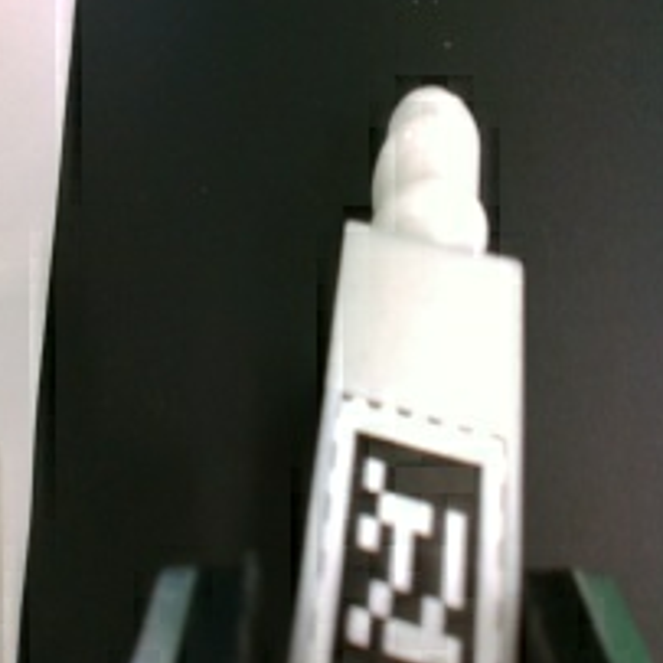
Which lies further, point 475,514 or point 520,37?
point 520,37

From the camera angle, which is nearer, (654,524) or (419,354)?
(419,354)

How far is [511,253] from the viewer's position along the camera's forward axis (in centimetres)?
12.4

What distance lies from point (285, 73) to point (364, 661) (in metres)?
0.099

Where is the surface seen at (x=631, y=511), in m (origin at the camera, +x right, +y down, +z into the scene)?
(0.062, 0.021, 0.106)

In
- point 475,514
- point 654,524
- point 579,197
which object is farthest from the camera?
point 579,197

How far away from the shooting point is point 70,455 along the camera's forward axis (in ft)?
0.368

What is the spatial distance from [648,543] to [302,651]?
7.6cm

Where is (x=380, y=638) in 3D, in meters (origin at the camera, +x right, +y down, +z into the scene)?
(0.007, 0.023, 0.070)

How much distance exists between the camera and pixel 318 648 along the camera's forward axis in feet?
0.230

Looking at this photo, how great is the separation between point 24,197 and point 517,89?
0.128 meters

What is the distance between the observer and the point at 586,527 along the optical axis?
10.5 centimetres

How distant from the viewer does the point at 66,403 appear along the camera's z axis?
0.116 metres

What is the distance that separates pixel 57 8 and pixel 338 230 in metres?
0.092

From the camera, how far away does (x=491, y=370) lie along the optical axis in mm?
81

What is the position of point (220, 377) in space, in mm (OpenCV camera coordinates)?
(-25, 6, 117)

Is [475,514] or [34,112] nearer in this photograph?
[475,514]

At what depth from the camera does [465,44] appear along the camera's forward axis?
0.144 m

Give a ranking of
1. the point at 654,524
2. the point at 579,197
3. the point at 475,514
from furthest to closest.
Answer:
the point at 579,197 > the point at 654,524 > the point at 475,514

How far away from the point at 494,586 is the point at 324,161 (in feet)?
0.262

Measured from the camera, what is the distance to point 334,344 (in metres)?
0.084

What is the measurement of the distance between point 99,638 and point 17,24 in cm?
10.5

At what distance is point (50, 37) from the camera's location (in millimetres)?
147
